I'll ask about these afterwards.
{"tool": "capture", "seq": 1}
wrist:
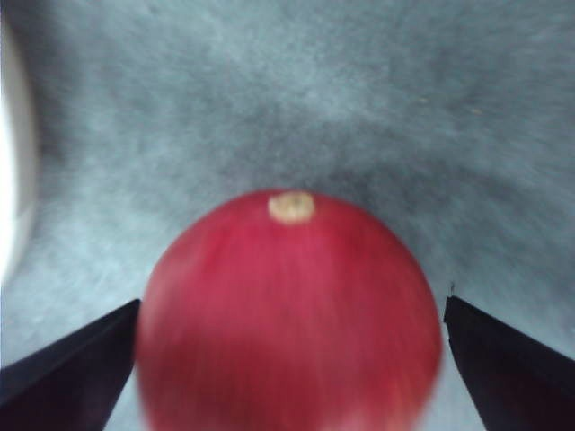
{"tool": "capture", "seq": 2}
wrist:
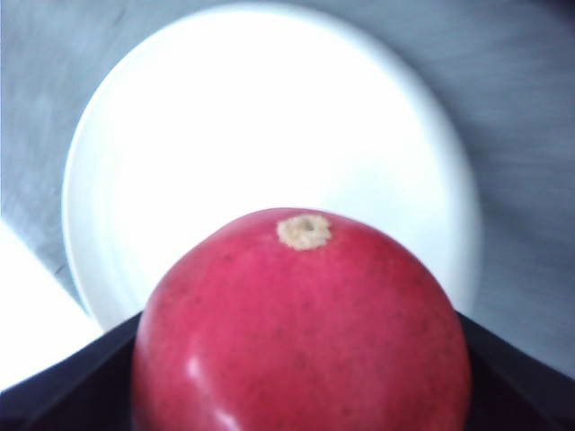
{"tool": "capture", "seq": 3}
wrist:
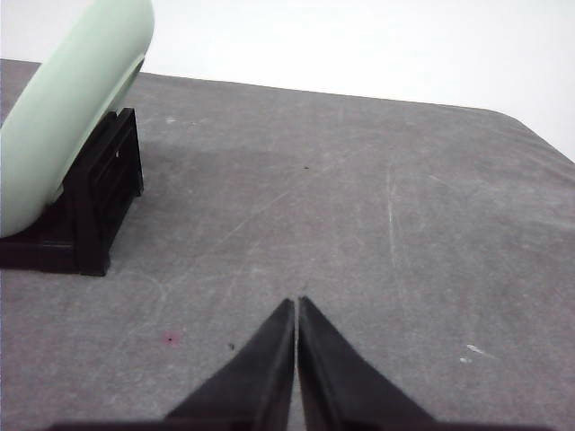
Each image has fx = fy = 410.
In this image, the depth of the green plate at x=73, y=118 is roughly 20.6 centimetres.
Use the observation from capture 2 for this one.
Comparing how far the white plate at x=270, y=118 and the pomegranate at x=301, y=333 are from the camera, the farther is the white plate.
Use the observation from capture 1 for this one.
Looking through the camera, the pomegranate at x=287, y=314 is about 7.5 centimetres away.
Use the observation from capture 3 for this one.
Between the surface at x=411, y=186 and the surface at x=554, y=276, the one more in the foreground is the surface at x=554, y=276.
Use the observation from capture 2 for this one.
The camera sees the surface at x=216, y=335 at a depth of 6.6 centimetres.
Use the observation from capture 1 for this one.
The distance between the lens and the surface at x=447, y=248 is 13.0 centimetres.
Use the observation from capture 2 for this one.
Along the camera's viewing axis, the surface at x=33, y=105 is 24.5 centimetres out.
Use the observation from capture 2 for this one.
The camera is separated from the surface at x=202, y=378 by 6.3 centimetres.
